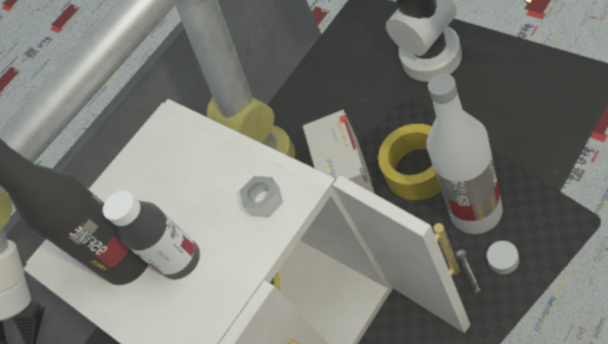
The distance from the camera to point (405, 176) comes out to 40 in.
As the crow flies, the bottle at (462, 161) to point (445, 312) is 8 in.
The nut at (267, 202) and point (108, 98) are 76 in apart.
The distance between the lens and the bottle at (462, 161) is 33 in.
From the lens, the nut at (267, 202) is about 29 in away.
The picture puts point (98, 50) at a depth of 34 in.
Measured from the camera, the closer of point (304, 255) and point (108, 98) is point (304, 255).
